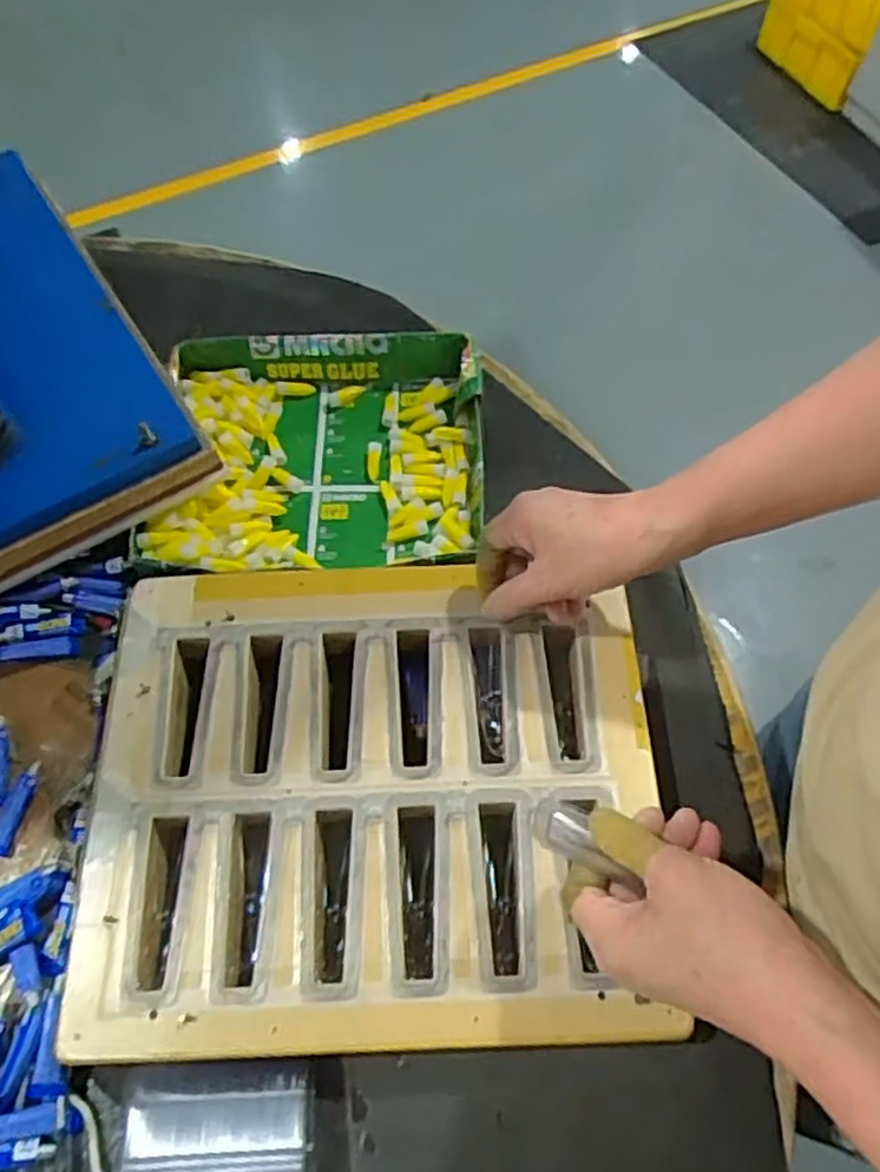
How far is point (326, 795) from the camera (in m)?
0.472
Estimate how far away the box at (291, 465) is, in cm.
62.2
